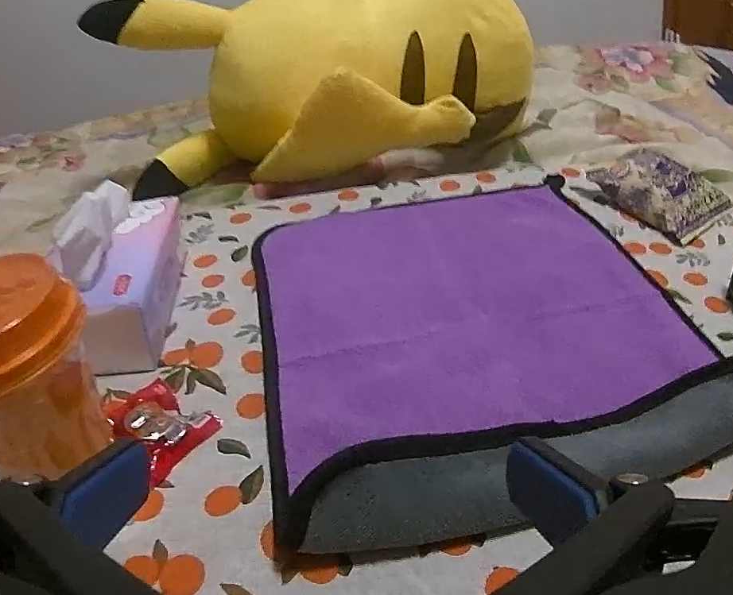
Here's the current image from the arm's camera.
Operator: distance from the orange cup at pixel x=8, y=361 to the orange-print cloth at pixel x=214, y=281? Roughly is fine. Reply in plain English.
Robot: The distance is about 0.28 meters.
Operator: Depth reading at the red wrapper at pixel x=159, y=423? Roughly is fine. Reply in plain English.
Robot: 0.32 meters.
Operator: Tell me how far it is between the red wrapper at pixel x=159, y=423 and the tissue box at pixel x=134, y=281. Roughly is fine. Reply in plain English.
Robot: Estimated: 0.10 meters.
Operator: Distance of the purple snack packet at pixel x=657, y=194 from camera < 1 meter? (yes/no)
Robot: Yes.
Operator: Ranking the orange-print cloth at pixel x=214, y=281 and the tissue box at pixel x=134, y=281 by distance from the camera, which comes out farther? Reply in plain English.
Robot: The orange-print cloth is deeper.
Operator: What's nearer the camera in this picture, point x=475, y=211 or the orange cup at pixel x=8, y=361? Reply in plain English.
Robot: The orange cup at pixel x=8, y=361, by the look of it.
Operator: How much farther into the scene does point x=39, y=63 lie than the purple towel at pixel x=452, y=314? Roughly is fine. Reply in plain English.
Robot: That's about 1.04 meters.
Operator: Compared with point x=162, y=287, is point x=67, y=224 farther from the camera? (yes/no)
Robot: No.
